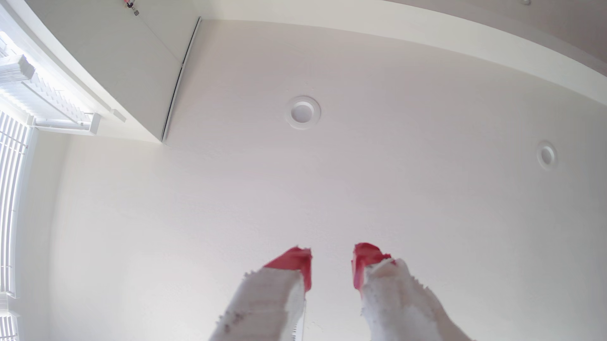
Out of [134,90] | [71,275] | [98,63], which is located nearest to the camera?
[98,63]

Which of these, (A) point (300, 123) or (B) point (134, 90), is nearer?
(B) point (134, 90)

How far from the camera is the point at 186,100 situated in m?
1.481

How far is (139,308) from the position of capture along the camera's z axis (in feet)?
4.382

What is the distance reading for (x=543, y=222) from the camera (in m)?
1.408

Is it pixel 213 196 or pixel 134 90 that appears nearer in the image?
pixel 134 90

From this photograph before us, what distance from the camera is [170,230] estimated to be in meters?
1.393

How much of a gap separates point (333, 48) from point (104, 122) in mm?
962

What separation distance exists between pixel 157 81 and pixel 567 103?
1837mm

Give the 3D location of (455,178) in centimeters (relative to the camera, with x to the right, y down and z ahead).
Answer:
(52.7, 0.2, 143.4)

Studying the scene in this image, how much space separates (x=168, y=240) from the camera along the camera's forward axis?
138.6cm

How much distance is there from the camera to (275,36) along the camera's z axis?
5.023 feet

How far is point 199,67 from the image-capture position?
1.506m

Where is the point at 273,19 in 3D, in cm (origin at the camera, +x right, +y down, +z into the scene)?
(-19.1, -67.2, 151.6)

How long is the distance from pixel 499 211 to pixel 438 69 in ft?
2.094

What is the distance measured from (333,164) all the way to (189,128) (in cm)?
58.4

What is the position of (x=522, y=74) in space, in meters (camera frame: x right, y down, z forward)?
(0.951, -0.490, 1.531)

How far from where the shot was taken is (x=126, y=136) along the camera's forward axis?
4.593ft

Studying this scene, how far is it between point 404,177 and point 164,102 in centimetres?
95.1

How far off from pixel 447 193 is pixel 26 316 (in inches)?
77.85

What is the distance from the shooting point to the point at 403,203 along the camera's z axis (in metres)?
1.415

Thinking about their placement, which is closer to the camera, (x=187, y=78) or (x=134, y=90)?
(x=134, y=90)

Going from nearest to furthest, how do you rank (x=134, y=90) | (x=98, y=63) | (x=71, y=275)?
1. (x=98, y=63)
2. (x=134, y=90)
3. (x=71, y=275)
